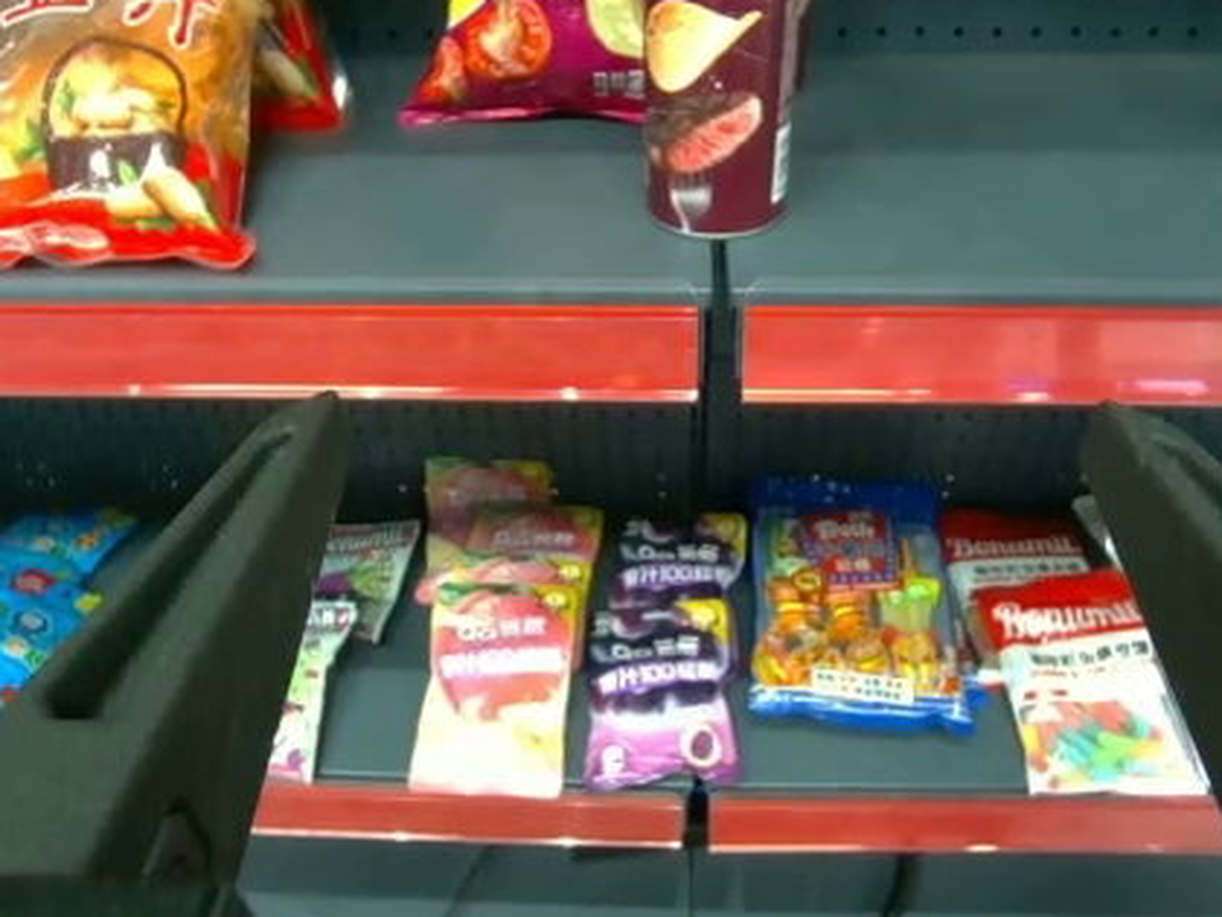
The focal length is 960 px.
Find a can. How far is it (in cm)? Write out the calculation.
Location: (714, 179)
Edge pixels: (647, 85), (795, 85)
Span in pixels = 795 - 647 = 148 px
Physical span ≈ 6.4 cm
Distance from the camera = focal length × physical span / span in pixels = 960 × 6.4 / 148 = 41.5 cm
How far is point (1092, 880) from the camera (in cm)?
100.2
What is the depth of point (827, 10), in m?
0.607
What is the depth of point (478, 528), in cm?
84.1
